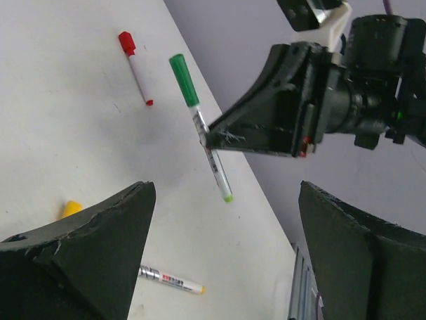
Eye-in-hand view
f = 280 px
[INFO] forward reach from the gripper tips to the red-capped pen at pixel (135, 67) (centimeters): 24.5
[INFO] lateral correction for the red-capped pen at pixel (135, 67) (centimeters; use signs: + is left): 12.5
